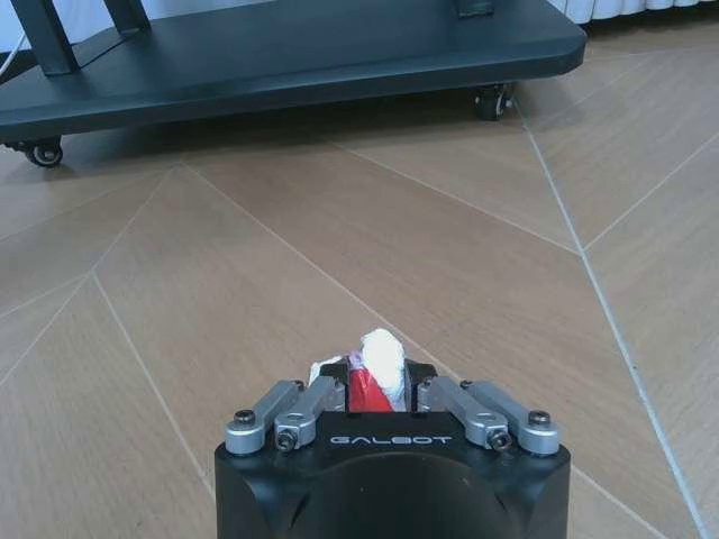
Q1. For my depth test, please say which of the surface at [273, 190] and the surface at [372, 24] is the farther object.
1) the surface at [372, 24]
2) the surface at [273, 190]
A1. 1

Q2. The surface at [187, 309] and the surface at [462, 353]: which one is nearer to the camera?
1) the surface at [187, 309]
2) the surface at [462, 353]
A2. 2

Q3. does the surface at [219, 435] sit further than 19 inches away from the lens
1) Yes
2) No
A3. 2

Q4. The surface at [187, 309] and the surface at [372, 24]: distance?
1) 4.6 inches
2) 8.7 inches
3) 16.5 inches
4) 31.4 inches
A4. 3

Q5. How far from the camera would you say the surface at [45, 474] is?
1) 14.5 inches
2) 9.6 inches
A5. 2

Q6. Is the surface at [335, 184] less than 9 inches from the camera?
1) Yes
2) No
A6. 2

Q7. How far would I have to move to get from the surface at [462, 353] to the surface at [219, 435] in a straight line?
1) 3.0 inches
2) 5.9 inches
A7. 2

